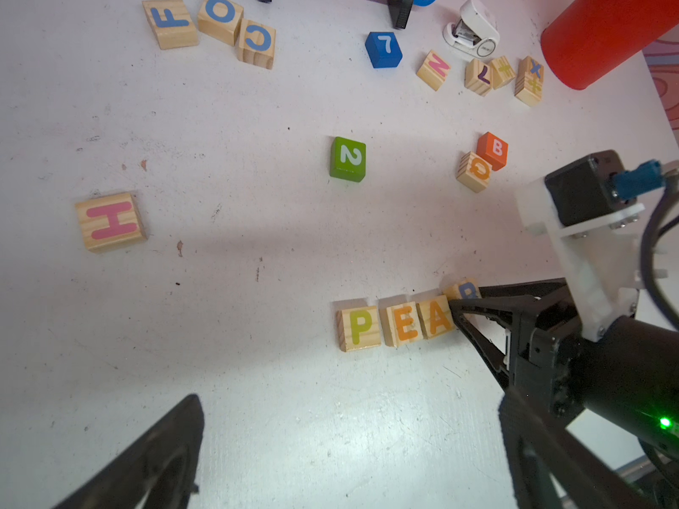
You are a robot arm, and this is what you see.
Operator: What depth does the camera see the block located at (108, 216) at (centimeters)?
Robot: 18.1 cm.
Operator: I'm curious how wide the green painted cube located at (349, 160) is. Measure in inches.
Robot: 1.2 in.
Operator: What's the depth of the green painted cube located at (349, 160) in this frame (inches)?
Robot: 9.8 in.
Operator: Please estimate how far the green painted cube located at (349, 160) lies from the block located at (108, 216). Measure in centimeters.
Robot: 17.8 cm.
